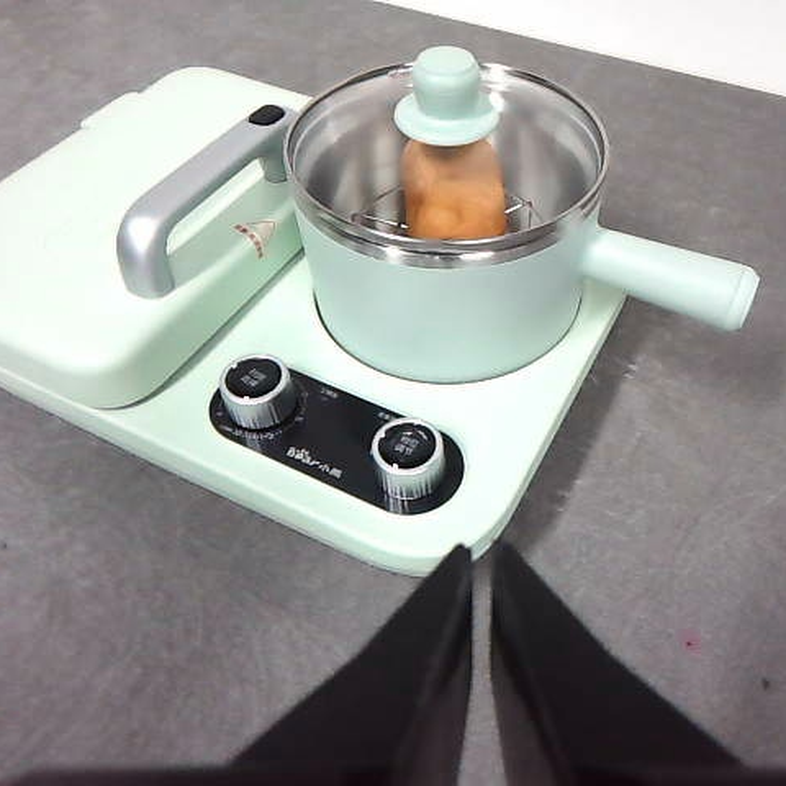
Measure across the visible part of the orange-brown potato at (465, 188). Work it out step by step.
True size: about 4.9 cm
Edges: (405, 190), (503, 188)
Apparent size = sqrt((503 - 405)^2 + (190 - 188)^2) = 98 px
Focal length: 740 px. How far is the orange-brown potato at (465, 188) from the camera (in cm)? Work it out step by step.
Distance = focal length * true size / apparent size = 740 * 4.9 / 98 = 37.0 cm
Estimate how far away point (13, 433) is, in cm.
42.4
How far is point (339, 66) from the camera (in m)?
0.703
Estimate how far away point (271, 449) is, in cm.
35.1
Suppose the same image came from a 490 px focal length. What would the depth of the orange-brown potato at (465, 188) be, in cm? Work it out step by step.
Distance = focal length * true size / apparent size = 490 * 4.9 / 98 = 24.5 cm
